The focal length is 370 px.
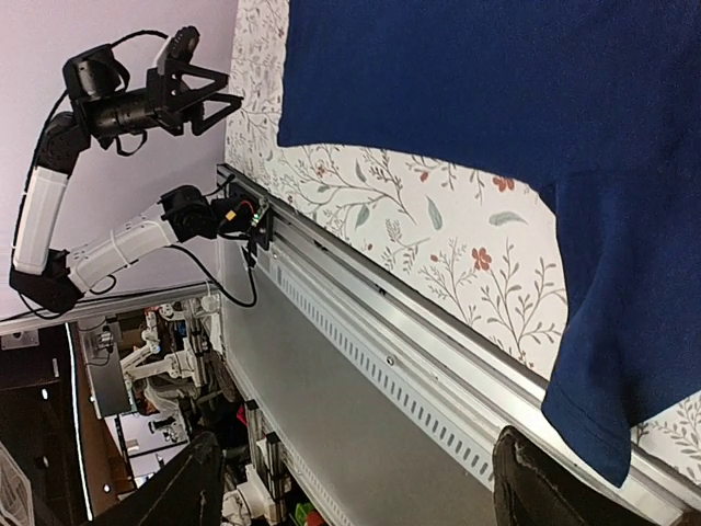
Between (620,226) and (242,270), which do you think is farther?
(242,270)

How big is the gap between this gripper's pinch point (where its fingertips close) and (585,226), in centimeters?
19.0

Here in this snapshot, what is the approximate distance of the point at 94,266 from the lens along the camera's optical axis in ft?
1.626

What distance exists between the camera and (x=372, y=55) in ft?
1.072

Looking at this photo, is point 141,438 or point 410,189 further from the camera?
point 141,438

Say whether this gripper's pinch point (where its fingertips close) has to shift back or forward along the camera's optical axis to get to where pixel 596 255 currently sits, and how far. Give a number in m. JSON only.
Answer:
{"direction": "forward", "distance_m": 0.102}

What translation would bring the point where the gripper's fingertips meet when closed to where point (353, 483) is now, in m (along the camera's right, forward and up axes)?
(0.000, 0.408, -0.287)

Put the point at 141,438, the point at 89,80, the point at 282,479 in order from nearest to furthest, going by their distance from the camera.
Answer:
the point at 89,80
the point at 282,479
the point at 141,438

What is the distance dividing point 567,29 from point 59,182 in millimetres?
569

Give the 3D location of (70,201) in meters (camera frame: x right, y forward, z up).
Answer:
(-0.578, 0.609, 0.122)

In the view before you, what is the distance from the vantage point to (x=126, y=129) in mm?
399

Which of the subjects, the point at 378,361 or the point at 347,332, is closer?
the point at 378,361

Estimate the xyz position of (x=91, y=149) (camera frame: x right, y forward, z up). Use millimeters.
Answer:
(-525, 602, 224)

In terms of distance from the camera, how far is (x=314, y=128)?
1.410 ft

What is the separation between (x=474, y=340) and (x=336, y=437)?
32.3 centimetres

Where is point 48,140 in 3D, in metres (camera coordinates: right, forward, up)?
(-0.381, 0.344, 0.151)

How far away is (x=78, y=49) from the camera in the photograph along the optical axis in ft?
1.629

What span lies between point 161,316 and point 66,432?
13.508ft

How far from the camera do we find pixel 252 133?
1.960 ft

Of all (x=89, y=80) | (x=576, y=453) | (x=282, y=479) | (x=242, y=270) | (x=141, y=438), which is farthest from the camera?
(x=141, y=438)

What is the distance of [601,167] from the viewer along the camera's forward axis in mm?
179

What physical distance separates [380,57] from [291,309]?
379mm

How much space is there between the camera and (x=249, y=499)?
85.6 centimetres

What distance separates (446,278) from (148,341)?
128.7 centimetres

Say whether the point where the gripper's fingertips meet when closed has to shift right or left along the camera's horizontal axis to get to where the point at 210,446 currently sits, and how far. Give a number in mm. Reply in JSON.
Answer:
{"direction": "left", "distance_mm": 39}

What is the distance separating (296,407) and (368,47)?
56.4 centimetres

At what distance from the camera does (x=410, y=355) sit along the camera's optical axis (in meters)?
0.356
